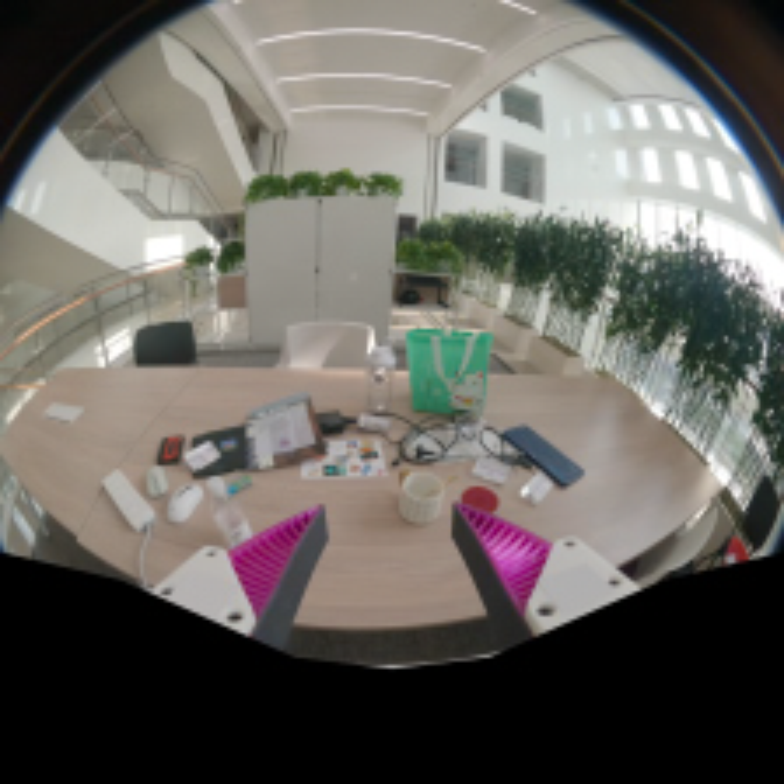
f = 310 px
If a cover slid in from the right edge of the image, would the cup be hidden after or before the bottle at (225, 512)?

before

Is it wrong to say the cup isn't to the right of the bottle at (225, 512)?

yes

